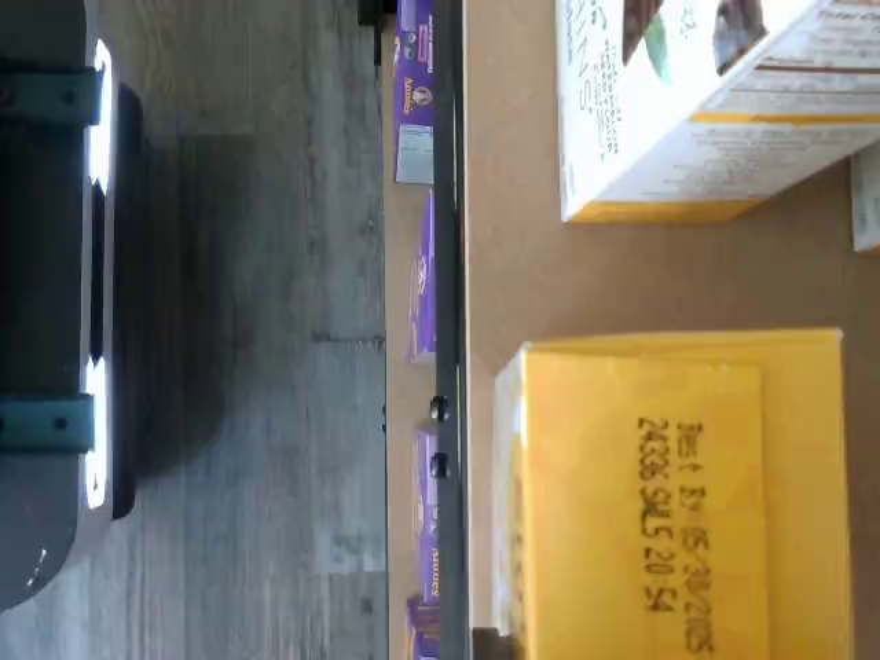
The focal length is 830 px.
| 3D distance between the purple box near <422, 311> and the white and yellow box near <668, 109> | 58.6 centimeters |
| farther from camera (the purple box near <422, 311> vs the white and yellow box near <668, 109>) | the purple box |
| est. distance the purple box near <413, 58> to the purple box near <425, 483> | 37.1 centimeters |
